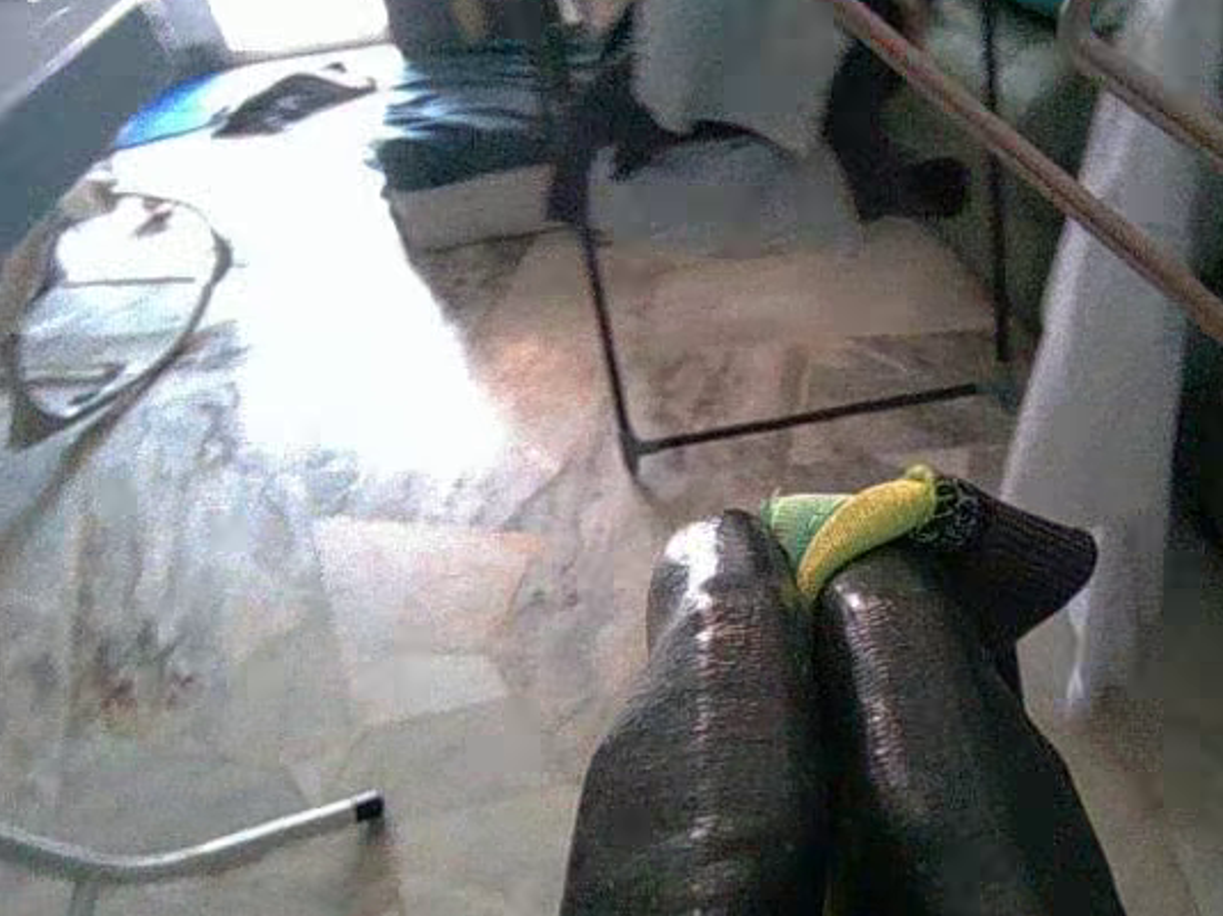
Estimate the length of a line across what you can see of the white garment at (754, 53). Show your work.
Actual span ≈ 12.7 cm
Edges: (637, 32), (835, 68)
Apparent span = sqrt((835 - 637)^2 + (68 - 32)^2) = 201 px
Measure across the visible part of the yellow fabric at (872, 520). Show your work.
Actual span ≈ 1.5 cm
Edges: (797, 572), (933, 479)
Apparent span = sqrt((933 - 797)^2 + (572 - 479)^2) = 165 px
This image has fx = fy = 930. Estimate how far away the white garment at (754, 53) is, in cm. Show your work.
Depth = focal length * actual span / apparent span = 930 * 12.7 / 201 = 58.8 cm
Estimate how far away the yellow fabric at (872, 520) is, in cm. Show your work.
Depth = focal length * actual span / apparent span = 930 * 1.5 / 165 = 8.5 cm
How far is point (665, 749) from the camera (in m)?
0.062
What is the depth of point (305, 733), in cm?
100.2
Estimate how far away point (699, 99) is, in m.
0.607
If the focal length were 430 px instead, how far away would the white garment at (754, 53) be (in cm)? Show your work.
Depth = focal length * actual span / apparent span = 430 * 12.7 / 201 = 27.2 cm
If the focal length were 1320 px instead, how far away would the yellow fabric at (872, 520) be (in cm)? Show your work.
Depth = focal length * actual span / apparent span = 1320 * 1.5 / 165 = 12.0 cm
